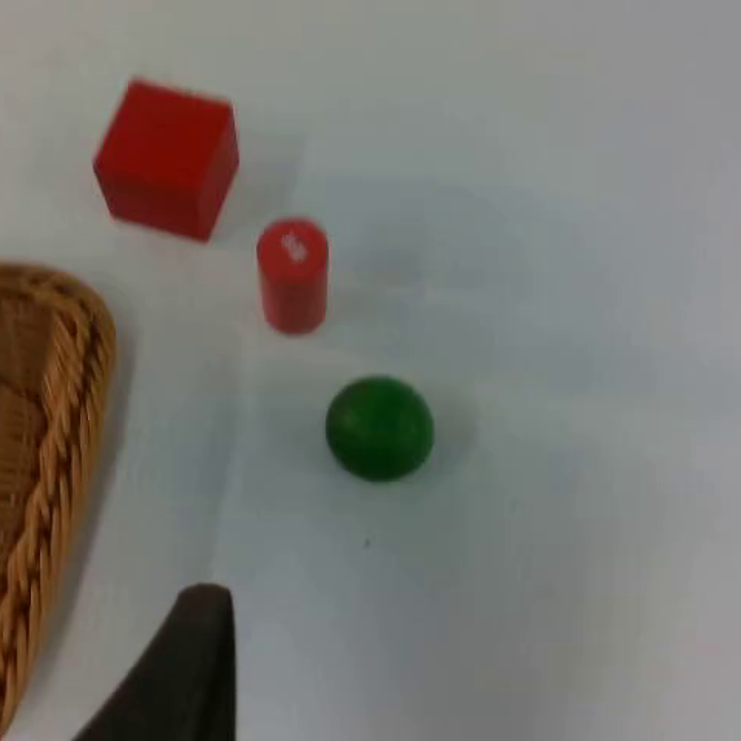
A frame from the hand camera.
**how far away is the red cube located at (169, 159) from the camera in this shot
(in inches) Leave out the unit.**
16

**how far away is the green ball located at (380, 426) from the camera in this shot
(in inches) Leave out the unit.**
14

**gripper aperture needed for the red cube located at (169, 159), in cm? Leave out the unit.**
6

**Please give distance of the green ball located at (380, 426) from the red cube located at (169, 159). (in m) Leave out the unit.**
0.15

